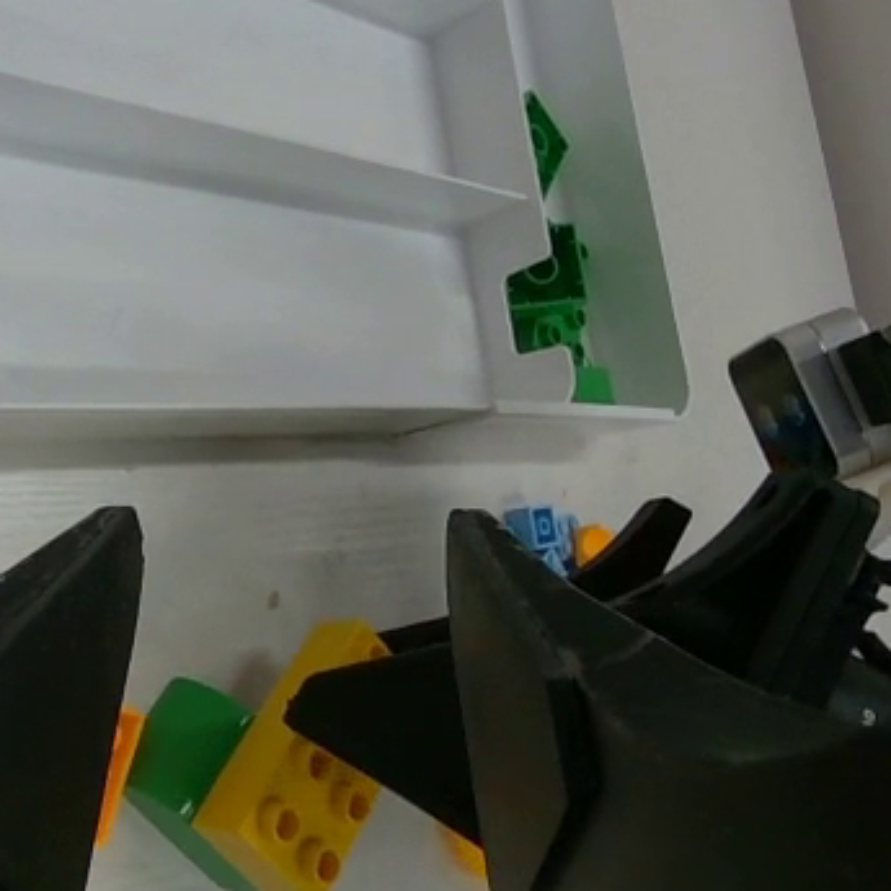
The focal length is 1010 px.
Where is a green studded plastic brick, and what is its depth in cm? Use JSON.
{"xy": [194, 721], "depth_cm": 25.0}
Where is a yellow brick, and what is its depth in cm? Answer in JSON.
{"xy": [285, 812], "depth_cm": 23.5}
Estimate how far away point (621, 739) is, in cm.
6.7
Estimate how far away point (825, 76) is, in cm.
77.6
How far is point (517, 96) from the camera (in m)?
0.37
